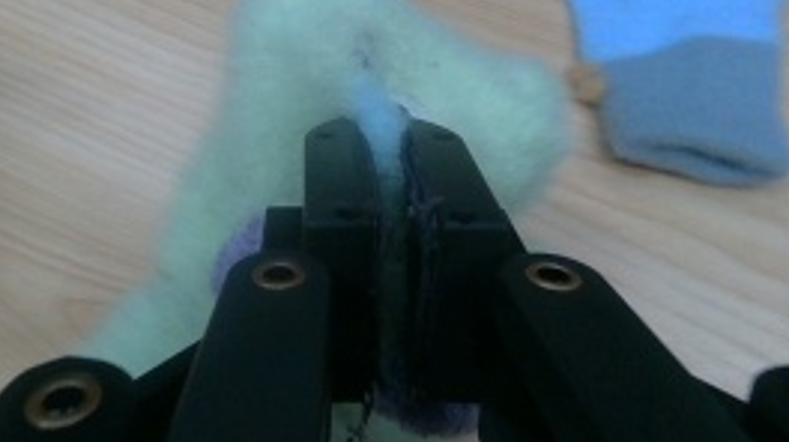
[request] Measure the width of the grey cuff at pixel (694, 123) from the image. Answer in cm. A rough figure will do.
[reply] approx. 6 cm
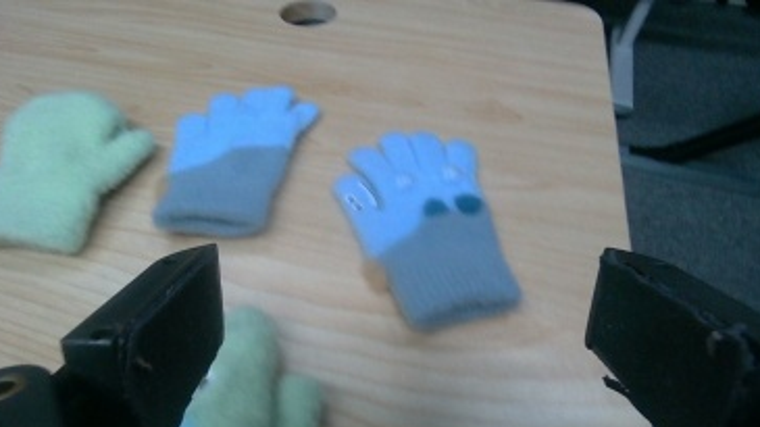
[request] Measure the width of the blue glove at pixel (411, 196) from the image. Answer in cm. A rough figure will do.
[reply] approx. 7 cm
